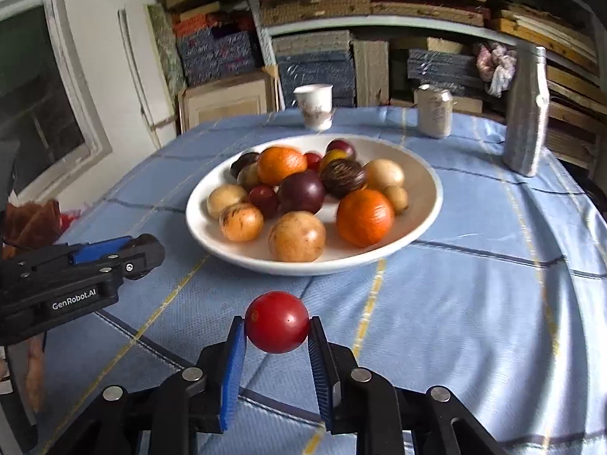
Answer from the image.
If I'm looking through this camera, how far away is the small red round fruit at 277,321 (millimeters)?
115
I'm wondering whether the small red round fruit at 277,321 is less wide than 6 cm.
yes
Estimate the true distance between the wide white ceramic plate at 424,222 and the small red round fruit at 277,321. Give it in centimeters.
13.7
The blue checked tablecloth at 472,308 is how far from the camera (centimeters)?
15.6
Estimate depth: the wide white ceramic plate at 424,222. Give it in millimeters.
177
